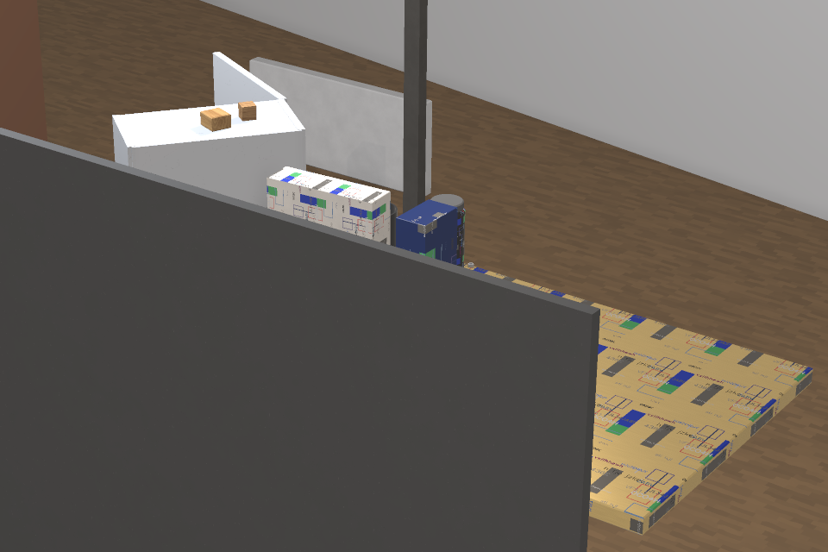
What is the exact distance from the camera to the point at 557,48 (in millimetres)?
6631

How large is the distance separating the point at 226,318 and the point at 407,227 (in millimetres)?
562

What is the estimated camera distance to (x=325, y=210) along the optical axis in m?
3.110

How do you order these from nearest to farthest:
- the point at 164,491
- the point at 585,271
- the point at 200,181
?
the point at 164,491, the point at 200,181, the point at 585,271

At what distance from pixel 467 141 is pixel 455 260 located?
324.1 cm

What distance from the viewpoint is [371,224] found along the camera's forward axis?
3.072 metres

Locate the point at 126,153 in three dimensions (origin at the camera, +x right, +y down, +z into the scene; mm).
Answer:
(-473, -202, 3221)

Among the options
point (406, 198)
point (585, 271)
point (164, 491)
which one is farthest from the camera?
point (585, 271)

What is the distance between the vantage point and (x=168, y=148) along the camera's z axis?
3.219m

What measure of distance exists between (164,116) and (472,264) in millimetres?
608

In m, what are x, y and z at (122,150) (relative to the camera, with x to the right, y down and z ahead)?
(-0.487, -0.209, 3.267)

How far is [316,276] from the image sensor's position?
268.1cm

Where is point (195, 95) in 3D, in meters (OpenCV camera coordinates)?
(-0.779, -0.644, 6.981)

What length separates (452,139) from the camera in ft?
21.701

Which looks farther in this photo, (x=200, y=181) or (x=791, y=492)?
(x=791, y=492)

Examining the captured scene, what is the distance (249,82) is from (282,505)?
936 mm

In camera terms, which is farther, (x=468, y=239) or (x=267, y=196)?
(x=468, y=239)

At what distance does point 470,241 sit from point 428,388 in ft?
10.610

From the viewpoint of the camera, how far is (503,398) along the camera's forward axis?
100.79 inches

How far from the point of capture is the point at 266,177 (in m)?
3.148

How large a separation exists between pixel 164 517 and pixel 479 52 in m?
4.076

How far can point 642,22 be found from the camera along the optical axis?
6.326 meters

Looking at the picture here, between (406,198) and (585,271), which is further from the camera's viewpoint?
(585,271)
